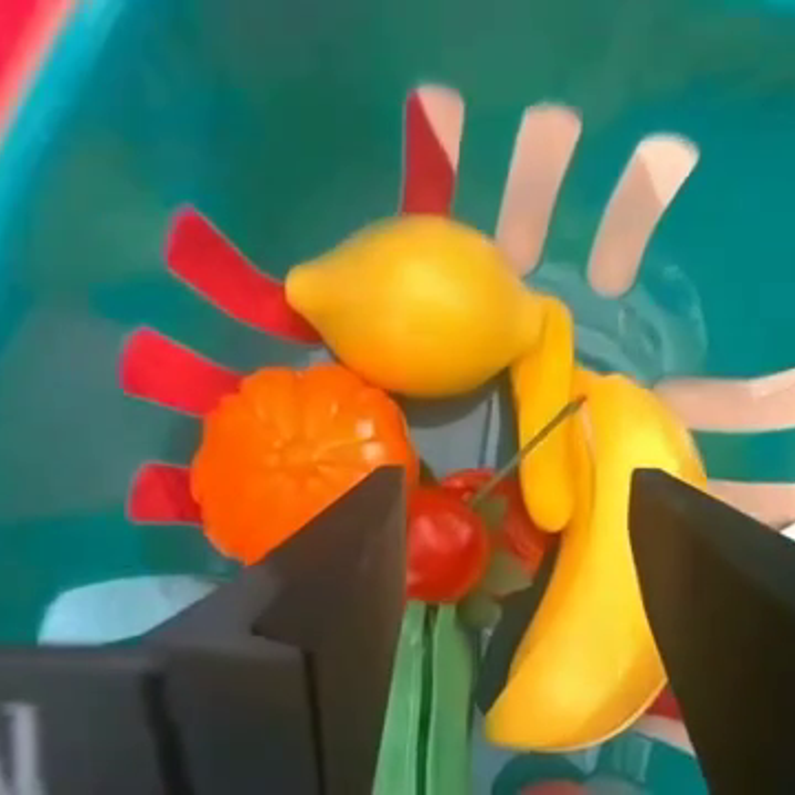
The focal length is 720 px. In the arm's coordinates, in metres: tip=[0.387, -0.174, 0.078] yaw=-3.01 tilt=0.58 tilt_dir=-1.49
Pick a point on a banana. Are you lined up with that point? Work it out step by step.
Banana: at (595, 550)
Going straight down, the gripper lands at: (482, 526)
Offset right in the picture: about 0.026 m
Offset up in the picture: about -0.005 m
Picture right, in the arm's axes = (cos(yaw), sin(yaw)) = (cos(-3.01), sin(-3.01)) = (-0.991, -0.131)
Picture up, in the arm's axes = (-sin(yaw), cos(yaw)) = (0.131, -0.991)
Move = offset right * picture right + offset up * picture up = 0.026 * (-0.991, -0.131) + (-0.005) * (0.131, -0.991) = (-0.026, 0.002) m
New position = tip + move = (0.387, -0.174) + (-0.026, 0.002) = (0.361, -0.172) m
Length of the move = sqrt((-0.026)^2 + 0.002^2) = 0.026 m
Lined up (within 0.02 m)? 0.026 >= 0.02, so no
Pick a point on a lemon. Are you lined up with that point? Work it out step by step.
Lemon: at (407, 299)
Going straight down, the gripper lands at: (482, 526)
Offset right in the picture: about -0.017 m
Offset up in the picture: about 0.049 m
Picture right, in the arm's axes = (cos(yaw), sin(yaw)) = (cos(-3.01), sin(-3.01)) = (-0.991, -0.131)
Picture up, in the arm's axes = (-sin(yaw), cos(yaw)) = (0.131, -0.991)
Move = offset right * picture right + offset up * picture up = -0.017 * (-0.991, -0.131) + 0.049 * (0.131, -0.991) = (0.023, -0.046) m
New position = tip + move = (0.387, -0.174) + (0.023, -0.046) = (0.410, -0.220) m
Length of the move = sqrt(0.023^2 + (-0.046)^2) = 0.051 m
Lined up (within 0.02 m)? 0.051 >= 0.02, so no
